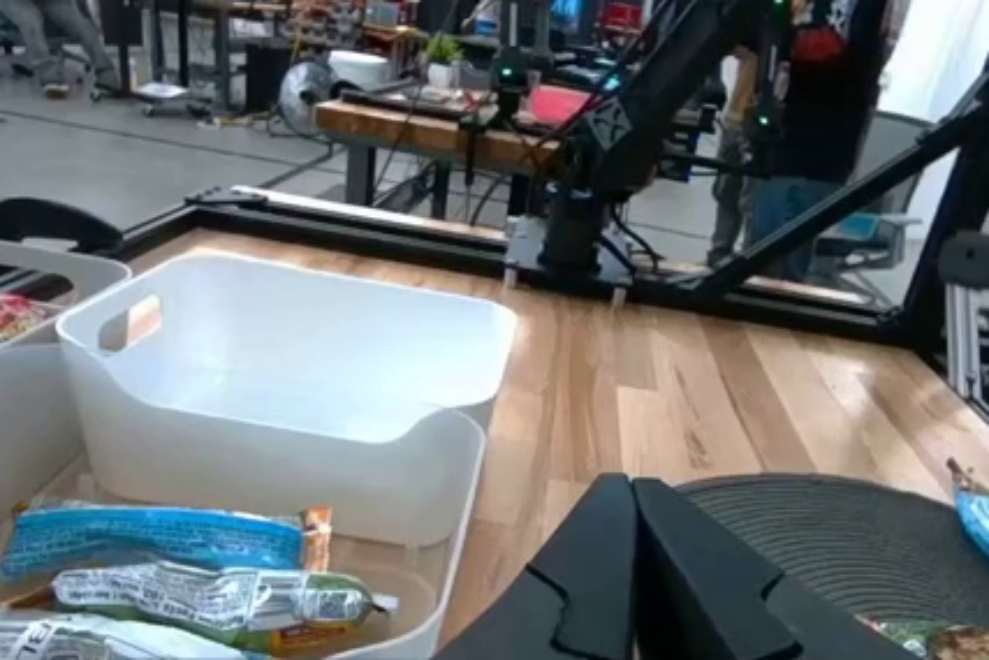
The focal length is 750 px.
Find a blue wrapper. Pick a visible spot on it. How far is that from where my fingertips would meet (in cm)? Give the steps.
Where the fingertips would meet: at (643, 518), depth: about 11.0 cm
Blue wrapper: at (70, 533), depth: about 28.6 cm
Ahead = object depth - fingertip depth = 28.6 - 11.0 = 17.6 cm
Right of the fingertips: about -20.4 cm
Down from the fingertips: about 3.7 cm
Total distance = sqrt(ahead^2 + right^2 + down^2) = sqrt(17.6^2 + (-20.4)^2 + 3.7^2) = 27.2 cm
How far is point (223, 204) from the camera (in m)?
0.708
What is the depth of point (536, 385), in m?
0.535
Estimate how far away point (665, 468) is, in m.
0.462
